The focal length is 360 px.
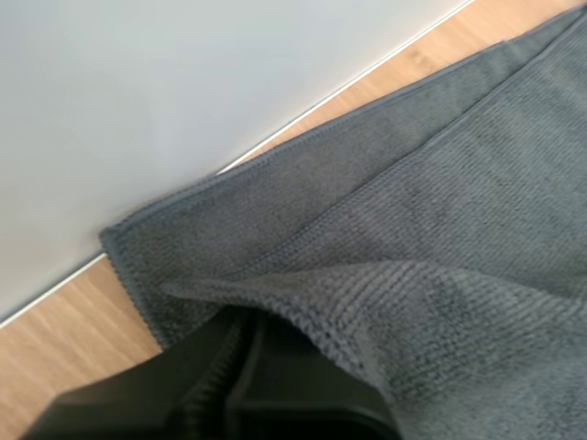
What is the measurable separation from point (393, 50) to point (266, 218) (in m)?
0.11

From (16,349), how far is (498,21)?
0.942 ft

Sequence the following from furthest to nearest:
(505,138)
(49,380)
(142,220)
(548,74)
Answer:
(548,74) > (505,138) > (142,220) > (49,380)

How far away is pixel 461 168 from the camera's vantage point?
0.18 metres

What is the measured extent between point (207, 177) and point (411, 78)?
11.9 centimetres

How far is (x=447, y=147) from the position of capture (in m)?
0.18

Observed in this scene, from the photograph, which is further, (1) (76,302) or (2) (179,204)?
(2) (179,204)

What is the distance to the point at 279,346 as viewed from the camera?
0.09 meters

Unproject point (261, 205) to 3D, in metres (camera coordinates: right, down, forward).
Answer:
(-0.016, -0.005, 0.150)

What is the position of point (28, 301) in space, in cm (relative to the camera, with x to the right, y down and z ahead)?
(-8.4, 2.6, 11.0)

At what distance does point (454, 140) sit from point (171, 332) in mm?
159

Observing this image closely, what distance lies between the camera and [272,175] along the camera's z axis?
15.5cm

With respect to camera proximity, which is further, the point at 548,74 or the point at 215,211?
the point at 548,74

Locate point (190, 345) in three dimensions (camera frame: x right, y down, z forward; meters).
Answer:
(-0.025, 0.030, 0.083)

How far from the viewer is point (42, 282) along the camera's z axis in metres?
0.11

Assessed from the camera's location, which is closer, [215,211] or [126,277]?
[126,277]

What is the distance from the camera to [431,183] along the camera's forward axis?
170mm

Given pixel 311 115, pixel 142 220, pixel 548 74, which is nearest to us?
pixel 142 220

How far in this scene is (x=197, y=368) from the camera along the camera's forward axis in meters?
0.07

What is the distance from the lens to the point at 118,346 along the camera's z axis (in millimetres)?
113

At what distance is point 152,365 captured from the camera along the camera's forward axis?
0.07m
